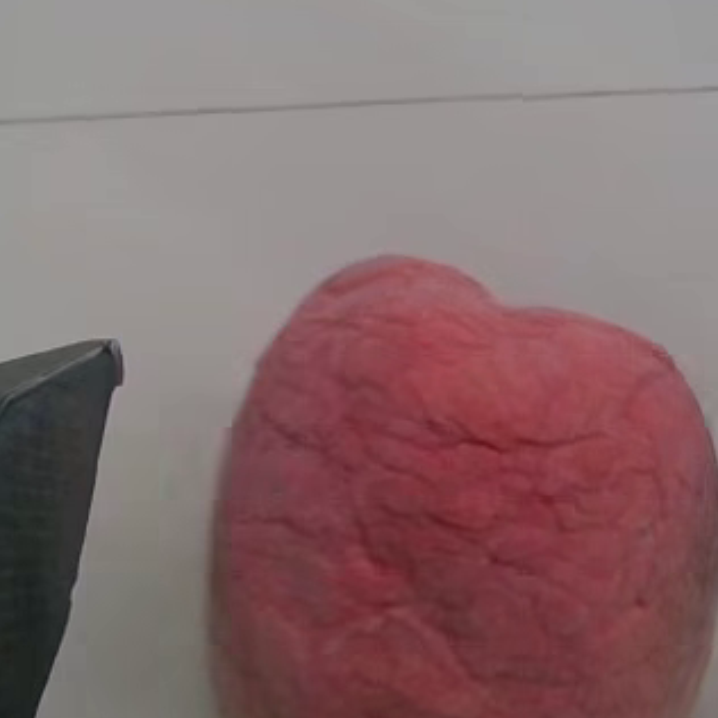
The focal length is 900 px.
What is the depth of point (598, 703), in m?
0.076
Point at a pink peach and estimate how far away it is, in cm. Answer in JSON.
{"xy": [471, 578], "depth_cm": 7.5}
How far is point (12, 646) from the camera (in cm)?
6.9
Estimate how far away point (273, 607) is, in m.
0.080
